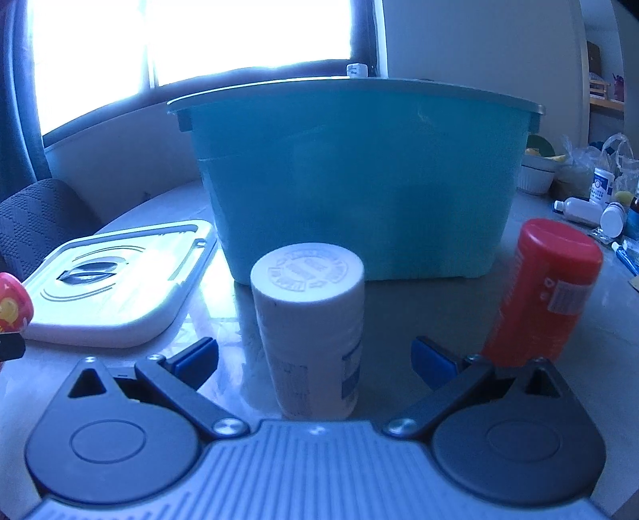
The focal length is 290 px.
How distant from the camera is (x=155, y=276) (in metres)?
0.269

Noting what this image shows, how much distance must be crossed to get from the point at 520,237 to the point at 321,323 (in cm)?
10.1

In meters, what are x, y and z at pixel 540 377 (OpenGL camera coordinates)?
(0.069, -0.034, -0.068)

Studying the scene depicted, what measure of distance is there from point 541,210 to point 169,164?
91.1 cm

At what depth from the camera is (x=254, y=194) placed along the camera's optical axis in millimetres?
215

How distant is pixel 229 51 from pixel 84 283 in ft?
2.788

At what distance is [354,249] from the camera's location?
0.242m

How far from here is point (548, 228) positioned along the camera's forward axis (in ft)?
0.368

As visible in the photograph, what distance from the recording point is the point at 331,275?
11.4cm

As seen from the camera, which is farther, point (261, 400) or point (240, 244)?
point (240, 244)

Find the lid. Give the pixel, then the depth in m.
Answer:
(120, 280), 0.266 m

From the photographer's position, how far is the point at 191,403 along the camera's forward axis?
2.46 inches

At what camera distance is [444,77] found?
62.4 centimetres

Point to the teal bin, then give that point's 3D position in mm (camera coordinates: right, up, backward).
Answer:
(360, 180), at (31, 62, -205)

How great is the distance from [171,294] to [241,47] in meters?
0.883

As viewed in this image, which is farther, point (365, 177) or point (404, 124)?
point (365, 177)

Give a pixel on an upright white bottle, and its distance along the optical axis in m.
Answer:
(308, 312), 0.104 m

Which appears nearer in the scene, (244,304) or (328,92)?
(328,92)

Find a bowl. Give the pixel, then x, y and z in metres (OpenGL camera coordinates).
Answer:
(535,172), at (0.455, 0.197, -0.470)

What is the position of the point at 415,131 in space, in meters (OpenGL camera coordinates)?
(0.067, 0.093, -0.180)

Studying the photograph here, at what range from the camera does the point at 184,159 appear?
737 millimetres
